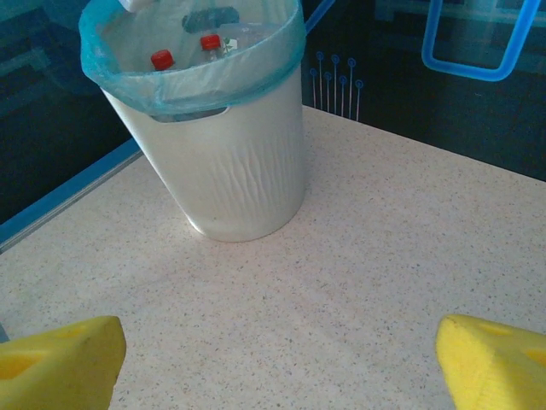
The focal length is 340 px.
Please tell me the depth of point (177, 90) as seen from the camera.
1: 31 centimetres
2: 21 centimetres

1

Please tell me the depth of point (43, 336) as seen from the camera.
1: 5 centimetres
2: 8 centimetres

2

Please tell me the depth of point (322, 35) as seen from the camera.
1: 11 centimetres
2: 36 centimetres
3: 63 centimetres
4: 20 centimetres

3

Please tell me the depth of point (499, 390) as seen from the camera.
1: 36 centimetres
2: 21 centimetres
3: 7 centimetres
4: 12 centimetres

3

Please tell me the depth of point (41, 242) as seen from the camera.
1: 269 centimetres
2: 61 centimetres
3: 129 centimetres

2

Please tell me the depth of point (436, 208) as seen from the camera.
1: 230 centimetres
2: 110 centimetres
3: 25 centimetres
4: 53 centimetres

4

